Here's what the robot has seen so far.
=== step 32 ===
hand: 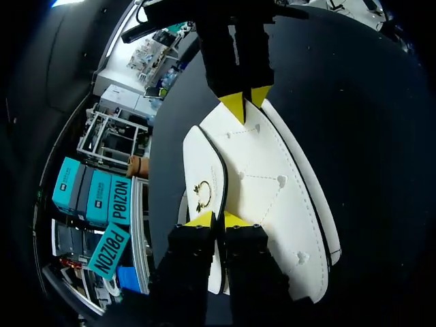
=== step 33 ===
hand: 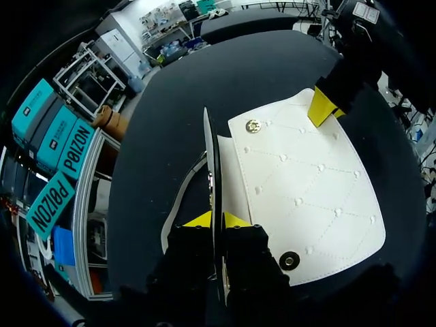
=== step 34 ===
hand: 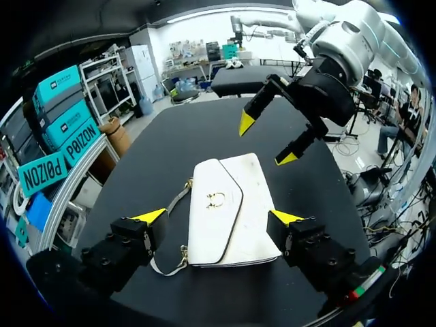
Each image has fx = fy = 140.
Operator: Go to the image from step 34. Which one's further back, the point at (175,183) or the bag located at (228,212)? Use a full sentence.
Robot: Comparing the point at (175,183) with the bag located at (228,212), the object at greater depth is the point at (175,183).
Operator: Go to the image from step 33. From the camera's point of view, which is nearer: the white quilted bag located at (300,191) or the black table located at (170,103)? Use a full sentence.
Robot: Of the white quilted bag located at (300,191) and the black table located at (170,103), the shallower in depth is the white quilted bag.
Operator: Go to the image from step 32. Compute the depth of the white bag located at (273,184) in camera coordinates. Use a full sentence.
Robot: From where the picture was taken, the white bag located at (273,184) is about 9.3 cm away.
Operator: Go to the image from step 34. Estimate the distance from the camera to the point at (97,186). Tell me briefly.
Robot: The point at (97,186) is at a depth of 91.0 cm.
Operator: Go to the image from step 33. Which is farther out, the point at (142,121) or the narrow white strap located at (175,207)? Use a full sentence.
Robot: Comparing the narrow white strap located at (175,207) and the point at (142,121), the more distant object is the point at (142,121).
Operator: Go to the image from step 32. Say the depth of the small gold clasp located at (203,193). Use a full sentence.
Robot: The distance from the camera to the small gold clasp located at (203,193) is 14.7 cm.
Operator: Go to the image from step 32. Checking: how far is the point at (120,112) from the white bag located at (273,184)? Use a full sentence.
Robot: The white bag located at (273,184) lies at a distance from the point at (120,112) of about 446.8 cm.
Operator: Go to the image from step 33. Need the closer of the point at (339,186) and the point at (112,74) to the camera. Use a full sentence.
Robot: Of the point at (339,186) and the point at (112,74), nearest the camera position is the point at (339,186).
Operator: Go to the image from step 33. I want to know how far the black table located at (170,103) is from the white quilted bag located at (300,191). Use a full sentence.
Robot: The white quilted bag located at (300,191) lies at a distance from the black table located at (170,103) of about 34.8 cm.
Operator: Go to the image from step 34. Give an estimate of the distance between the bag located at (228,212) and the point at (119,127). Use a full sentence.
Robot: Going straight from the bag located at (228,212) to the point at (119,127) covers 108.2 cm.
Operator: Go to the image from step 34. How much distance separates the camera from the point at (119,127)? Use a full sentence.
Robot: Measured from the camera, the point at (119,127) is 89.0 cm away.
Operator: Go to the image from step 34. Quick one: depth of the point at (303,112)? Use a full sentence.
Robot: The z-distance from the camera to the point at (303,112) is 18.1 cm.
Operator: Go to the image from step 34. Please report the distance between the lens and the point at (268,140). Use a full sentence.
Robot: The point at (268,140) has a depth from the camera of 39.9 cm.
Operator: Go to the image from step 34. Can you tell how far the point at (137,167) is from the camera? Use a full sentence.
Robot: The range from the camera to the point at (137,167) is 39.9 cm.
